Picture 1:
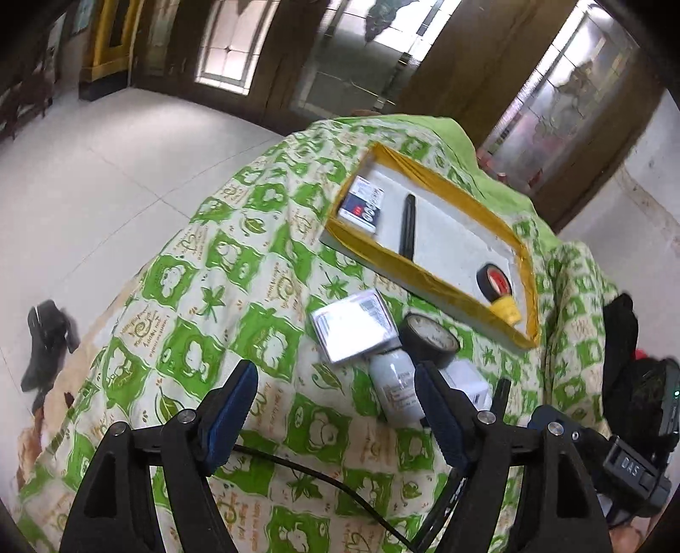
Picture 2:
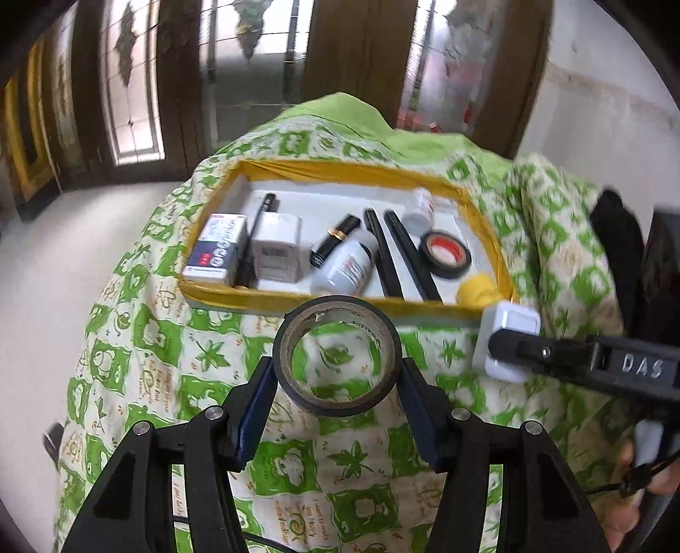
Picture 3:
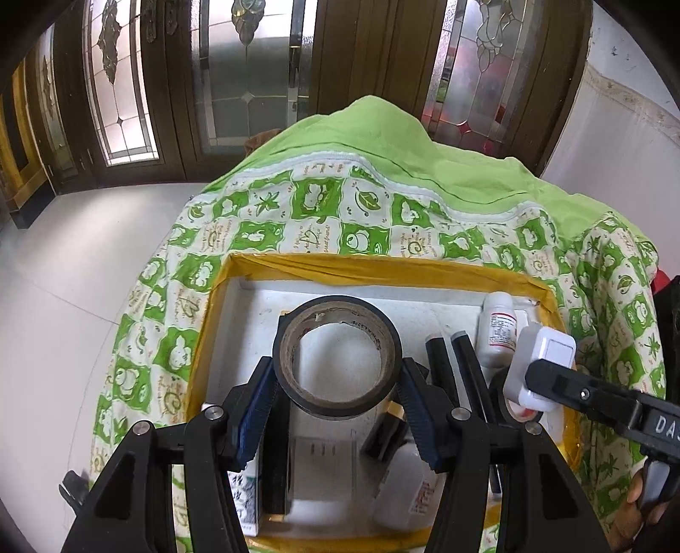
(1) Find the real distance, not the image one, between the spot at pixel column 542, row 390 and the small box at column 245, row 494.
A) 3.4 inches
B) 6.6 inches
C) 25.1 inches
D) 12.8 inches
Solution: B
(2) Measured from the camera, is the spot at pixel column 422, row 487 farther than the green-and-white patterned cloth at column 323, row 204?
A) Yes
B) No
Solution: B
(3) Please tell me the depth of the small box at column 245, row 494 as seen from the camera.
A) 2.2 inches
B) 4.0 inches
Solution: B
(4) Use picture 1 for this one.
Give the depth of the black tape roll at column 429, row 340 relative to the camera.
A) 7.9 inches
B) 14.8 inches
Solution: A
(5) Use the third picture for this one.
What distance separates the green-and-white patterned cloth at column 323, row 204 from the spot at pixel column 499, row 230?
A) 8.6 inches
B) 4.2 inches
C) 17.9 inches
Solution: A
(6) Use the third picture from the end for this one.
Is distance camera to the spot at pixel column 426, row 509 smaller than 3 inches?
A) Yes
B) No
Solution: B
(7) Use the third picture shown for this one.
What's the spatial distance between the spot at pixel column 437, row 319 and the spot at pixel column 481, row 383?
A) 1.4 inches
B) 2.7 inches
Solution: B
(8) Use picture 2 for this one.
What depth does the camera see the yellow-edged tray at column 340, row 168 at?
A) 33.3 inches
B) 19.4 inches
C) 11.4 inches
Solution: C
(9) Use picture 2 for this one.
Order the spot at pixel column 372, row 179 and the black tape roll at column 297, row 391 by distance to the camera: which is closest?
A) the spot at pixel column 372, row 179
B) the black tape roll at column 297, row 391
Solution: B
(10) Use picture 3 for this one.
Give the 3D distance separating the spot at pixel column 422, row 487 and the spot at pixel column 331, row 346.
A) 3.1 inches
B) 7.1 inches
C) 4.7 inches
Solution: C
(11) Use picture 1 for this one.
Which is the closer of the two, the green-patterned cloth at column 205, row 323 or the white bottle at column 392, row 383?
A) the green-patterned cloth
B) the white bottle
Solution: A
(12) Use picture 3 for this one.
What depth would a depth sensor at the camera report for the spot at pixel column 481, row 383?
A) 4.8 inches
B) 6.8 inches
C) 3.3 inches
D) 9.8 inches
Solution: B
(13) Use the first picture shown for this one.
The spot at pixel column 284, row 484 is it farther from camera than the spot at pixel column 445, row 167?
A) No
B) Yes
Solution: A
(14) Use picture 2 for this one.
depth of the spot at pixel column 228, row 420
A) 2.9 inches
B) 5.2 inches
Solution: A
